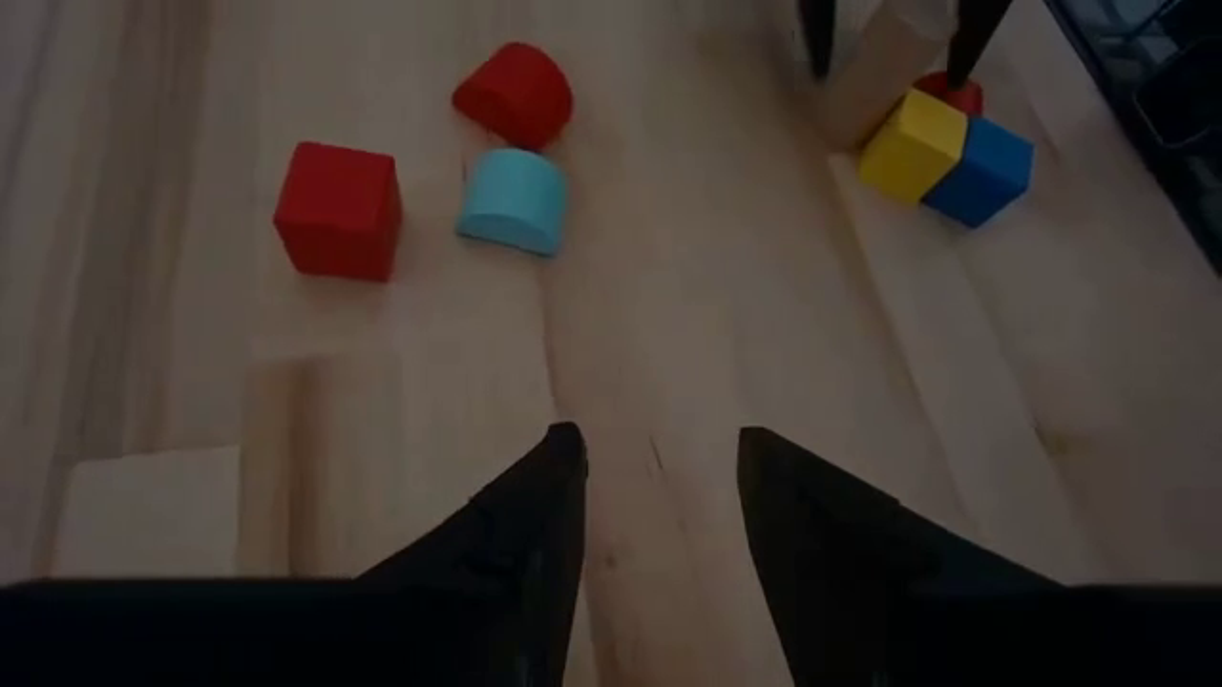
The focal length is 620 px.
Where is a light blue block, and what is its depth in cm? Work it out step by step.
Location: (516, 201)
Endpoints: (469, 186), (564, 210)
Size in the image = sqrt((564 - 469)^2 + (210 - 186)^2) = 98 px
Actual size ≈ 3.4 cm
Depth = focal length * actual size / size in the image = 620 * 3.4 / 98 = 21.5 cm
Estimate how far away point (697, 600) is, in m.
0.190
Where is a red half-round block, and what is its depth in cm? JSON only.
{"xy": [965, 98], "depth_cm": 28.3}
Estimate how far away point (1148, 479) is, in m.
0.245
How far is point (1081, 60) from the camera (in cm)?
35.9
